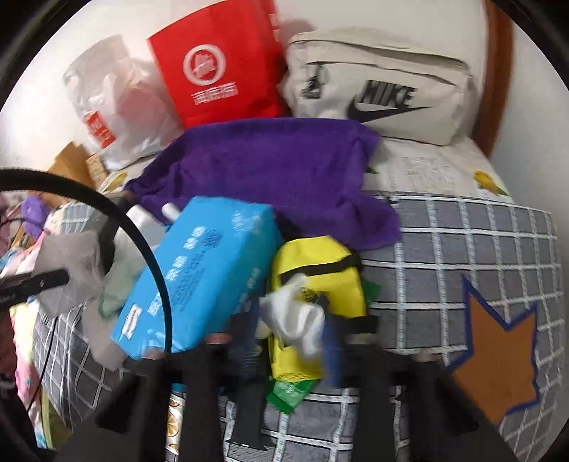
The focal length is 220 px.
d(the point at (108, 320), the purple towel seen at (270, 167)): 268 mm
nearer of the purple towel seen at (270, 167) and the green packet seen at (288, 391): The green packet
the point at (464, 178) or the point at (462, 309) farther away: The point at (464, 178)
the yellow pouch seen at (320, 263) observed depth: 159 mm
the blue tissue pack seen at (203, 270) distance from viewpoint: 140 mm
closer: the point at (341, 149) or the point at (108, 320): The point at (108, 320)
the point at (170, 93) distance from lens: 329 mm
